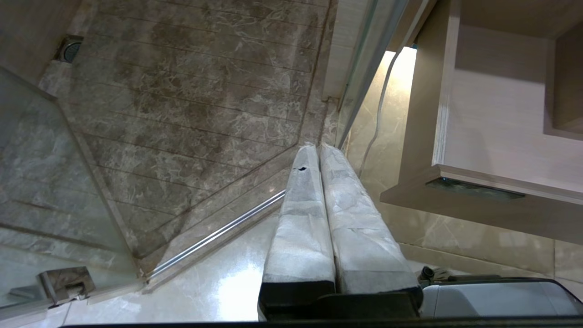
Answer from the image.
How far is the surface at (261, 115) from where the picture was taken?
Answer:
78.2 cm
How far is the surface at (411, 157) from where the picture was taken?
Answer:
47.9 cm
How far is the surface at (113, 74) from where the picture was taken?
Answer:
81.8 cm
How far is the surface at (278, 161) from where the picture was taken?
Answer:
75.1 cm
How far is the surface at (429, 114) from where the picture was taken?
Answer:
44.8 cm
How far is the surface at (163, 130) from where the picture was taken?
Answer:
77.2 cm
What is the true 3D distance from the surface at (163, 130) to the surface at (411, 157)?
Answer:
61.4 cm
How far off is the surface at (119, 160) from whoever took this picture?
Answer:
75.3 cm
